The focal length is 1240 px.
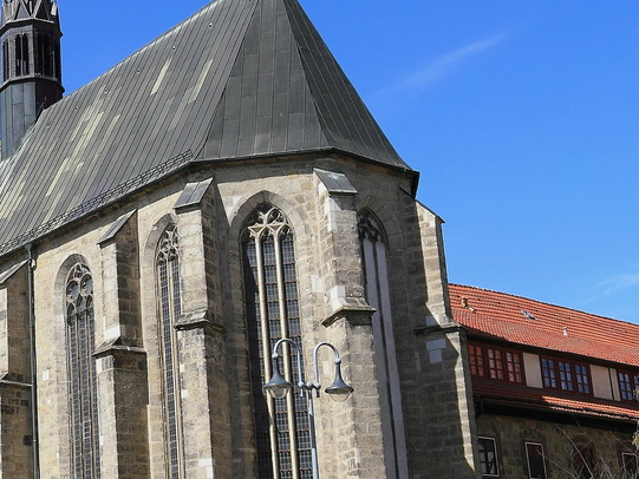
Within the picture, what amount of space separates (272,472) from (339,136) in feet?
25.0

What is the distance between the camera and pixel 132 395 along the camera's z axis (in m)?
26.4

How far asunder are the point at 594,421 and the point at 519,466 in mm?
3968

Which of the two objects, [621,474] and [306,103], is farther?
[621,474]

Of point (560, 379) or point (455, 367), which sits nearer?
point (455, 367)

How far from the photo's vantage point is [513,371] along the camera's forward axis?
34.8 metres

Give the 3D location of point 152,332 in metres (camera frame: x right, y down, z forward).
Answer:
(-3.69, 2.05, 27.13)

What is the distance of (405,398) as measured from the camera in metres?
26.8

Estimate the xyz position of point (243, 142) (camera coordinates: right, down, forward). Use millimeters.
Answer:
(-1676, -2151, 27342)

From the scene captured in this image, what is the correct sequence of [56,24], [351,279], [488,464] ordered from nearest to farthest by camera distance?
[351,279]
[488,464]
[56,24]

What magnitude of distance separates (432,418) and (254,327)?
171 inches

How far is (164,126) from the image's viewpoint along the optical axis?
97.3ft

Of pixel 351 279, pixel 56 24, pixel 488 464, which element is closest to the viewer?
pixel 351 279

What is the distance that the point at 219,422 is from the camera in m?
24.8

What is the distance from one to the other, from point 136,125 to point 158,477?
31.4 ft

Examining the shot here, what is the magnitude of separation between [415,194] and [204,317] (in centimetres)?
707

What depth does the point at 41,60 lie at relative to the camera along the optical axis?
4082 cm

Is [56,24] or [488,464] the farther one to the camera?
[56,24]

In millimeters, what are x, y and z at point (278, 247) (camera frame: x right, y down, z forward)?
(-898, 165, 26679)

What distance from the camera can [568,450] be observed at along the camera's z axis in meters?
33.4

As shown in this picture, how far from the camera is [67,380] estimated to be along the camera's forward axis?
2944cm

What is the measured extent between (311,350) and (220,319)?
200 centimetres

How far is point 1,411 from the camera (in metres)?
29.5
